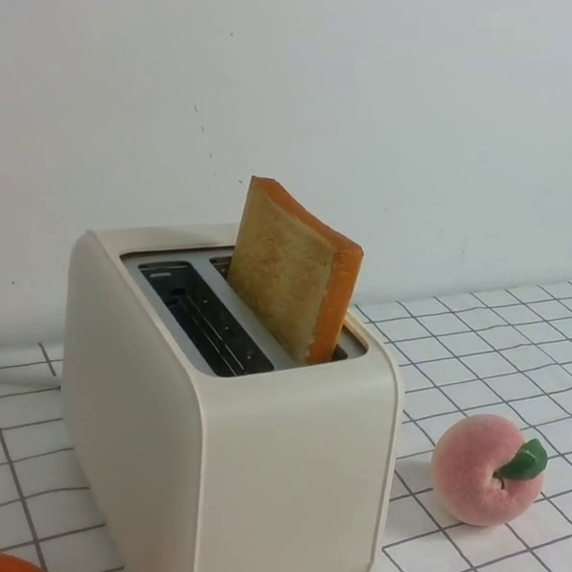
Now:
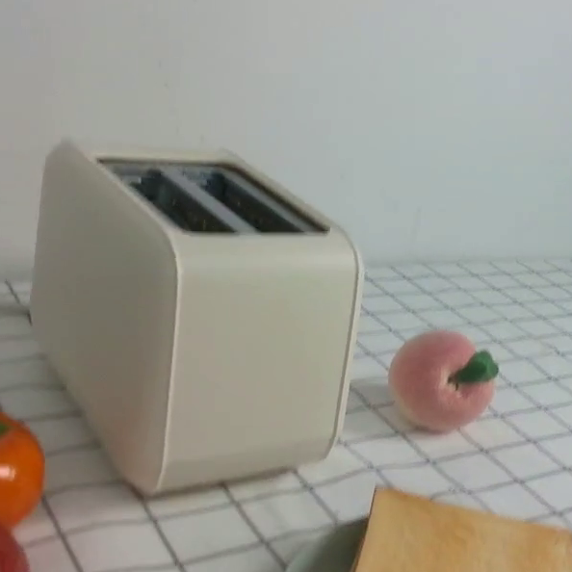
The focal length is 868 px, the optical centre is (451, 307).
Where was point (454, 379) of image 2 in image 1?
[499, 474]
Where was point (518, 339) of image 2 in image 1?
[568, 389]
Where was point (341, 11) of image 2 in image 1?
[383, 45]
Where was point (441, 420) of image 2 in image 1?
[486, 518]
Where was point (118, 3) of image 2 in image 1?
[146, 57]
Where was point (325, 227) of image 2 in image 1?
[362, 342]
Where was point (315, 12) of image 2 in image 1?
[355, 48]
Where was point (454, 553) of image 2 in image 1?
out of view
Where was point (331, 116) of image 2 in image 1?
[373, 153]
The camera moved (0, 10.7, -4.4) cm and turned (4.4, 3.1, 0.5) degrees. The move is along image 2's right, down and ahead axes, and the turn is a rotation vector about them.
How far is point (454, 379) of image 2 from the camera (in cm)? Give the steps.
Match in image 1: (499, 474)
Lens distortion: small
With the camera's turn undone = (499, 474) rotated by (-4.4, -3.1, -0.5) degrees = (454, 544)
Disparity in y = 544 - 379 = 165 px
Pixels from centre = 544 - 307 = 237 px
Depth = (focal length * move down - pixels from centre * move ahead) / disparity = (868 * 10.7 - 237 * (-4.4)) / 165 = (9287.6 - (-1042.8)) / 165 = 10330.4 / 165 = 62.6 cm
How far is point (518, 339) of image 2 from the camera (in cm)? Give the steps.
Match in image 1: (568, 389)
Lens distortion: small
With the camera's turn undone = (568, 389) rotated by (-4.4, -3.1, -0.5) degrees = (522, 455)
Disparity in y = 455 - 339 = 116 px
Pixels from centre = 455 - 307 = 148 px
Depth = (focal length * move down - pixels from centre * move ahead) / disparity = (868 * 10.7 - 148 * (-4.4)) / 116 = (9287.6 - (-651.2)) / 116 = 9938.8 / 116 = 85.7 cm
